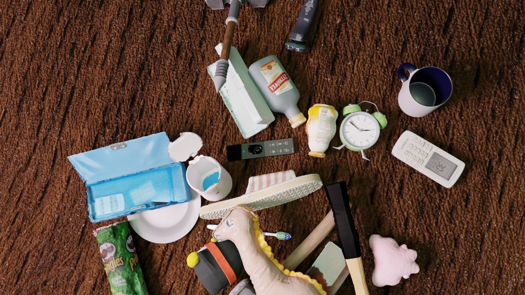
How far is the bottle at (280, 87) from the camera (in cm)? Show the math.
Opposite edges: (260, 59), (299, 125)
True size ~ 16.6 cm
Size in pixels = sqrt((299 - 260)**2 + (125 - 59)**2) = 77 px
Focal length ~ 380 px
Depth = focal length * true size / size in pixels = 380 * 16.6 / 77 = 81.9 cm
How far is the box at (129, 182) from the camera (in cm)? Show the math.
Opposite edges: (86, 192), (185, 168)
True size ~ 22.4 cm
Size in pixels = sqrt((185 - 86)**2 + (192 - 168)**2) = 102 px
Depth = focal length * true size / size in pixels = 380 * 22.4 / 102 = 83.5 cm
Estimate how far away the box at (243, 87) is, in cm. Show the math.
Opposite edges: (231, 47), (272, 121)
True size ~ 18.8 cm
Size in pixels = sqrt((272 - 231)**2 + (121 - 47)**2) = 85 px
Depth = focal length * true size / size in pixels = 380 * 18.8 / 85 = 84.0 cm
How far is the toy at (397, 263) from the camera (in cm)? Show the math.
Opposite edges: (378, 234), (378, 286)
True size ~ 10.3 cm
Size in pixels = 286 - 234 = 52 px
Depth = focal length * true size / size in pixels = 380 * 10.3 / 52 = 75.3 cm
